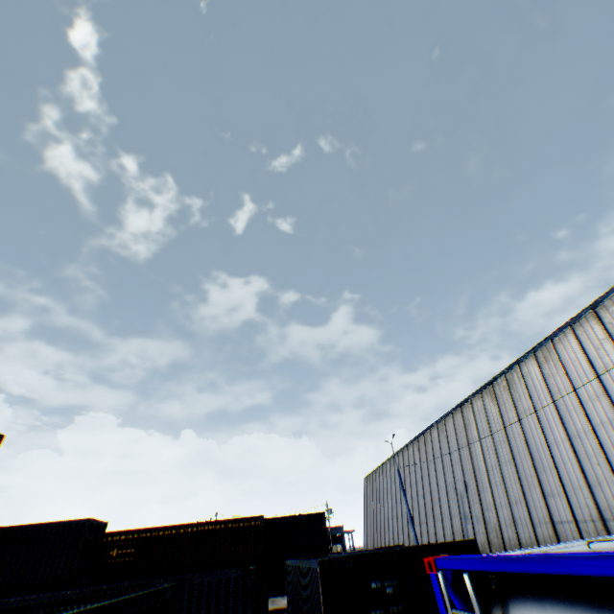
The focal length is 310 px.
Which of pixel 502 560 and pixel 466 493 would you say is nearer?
pixel 502 560

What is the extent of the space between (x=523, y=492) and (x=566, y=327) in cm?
999

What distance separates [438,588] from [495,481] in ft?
72.7

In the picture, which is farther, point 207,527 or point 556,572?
point 207,527

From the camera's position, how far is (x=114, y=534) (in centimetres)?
2294

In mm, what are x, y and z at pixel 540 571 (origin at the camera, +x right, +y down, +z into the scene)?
(1562, 1767, 2053)

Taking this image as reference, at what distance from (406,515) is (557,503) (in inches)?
788

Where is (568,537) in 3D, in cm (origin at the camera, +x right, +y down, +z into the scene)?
(1266, 1117, 1487)

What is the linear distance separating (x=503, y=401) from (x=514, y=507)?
243 inches

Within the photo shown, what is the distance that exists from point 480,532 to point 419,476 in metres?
9.85

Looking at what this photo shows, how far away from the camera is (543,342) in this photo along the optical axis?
19734 millimetres

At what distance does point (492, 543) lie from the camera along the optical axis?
19.5 meters

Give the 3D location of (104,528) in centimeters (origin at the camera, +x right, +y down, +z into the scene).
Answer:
(-1237, 1348, 1872)

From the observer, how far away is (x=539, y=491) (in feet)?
55.0

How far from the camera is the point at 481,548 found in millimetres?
20469

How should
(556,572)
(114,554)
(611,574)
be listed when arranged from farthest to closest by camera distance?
(114,554) → (556,572) → (611,574)

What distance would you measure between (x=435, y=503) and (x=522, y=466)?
11634 millimetres

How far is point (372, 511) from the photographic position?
41312 mm

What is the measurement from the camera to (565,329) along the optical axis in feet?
56.2

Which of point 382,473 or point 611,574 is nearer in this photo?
point 611,574

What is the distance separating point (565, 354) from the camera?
16859 millimetres

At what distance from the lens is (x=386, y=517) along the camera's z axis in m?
36.8

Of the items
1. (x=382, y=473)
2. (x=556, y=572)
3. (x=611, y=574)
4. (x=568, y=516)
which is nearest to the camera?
(x=611, y=574)
